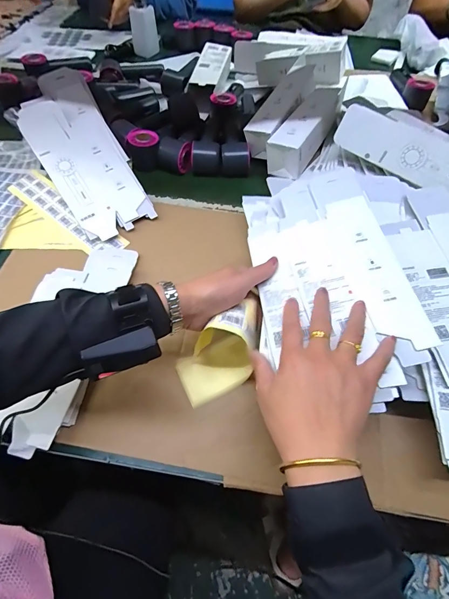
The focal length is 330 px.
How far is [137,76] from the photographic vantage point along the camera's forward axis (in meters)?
0.797

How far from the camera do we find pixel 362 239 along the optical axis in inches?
16.15

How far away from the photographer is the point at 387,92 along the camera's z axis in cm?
75.9

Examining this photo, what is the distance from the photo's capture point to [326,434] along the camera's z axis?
265mm

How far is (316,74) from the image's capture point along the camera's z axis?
27.87 inches

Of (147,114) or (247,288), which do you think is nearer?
(247,288)

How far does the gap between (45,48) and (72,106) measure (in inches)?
16.73

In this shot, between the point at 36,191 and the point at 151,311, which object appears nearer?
the point at 151,311

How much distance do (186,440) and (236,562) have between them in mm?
748

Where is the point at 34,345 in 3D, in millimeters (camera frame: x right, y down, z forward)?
(-168, 41, 293)

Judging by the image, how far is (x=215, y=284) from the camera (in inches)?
14.34

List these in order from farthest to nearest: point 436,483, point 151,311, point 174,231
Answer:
point 174,231, point 436,483, point 151,311

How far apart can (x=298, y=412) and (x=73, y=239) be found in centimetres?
45.9

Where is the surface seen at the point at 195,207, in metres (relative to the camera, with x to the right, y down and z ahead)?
(-0.053, -0.168, 0.605)

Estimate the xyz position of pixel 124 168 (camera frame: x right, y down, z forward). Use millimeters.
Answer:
(-177, -233, 587)

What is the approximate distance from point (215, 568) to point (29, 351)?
0.933m

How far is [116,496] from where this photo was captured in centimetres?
49.4

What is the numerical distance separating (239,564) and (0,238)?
0.988 m

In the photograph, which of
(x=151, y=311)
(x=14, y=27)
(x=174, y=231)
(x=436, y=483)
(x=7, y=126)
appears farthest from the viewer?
(x=14, y=27)

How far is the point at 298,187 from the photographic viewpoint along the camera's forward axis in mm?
479

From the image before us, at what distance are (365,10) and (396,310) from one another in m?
1.302

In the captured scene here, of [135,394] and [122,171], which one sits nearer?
[135,394]

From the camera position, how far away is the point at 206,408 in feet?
1.374
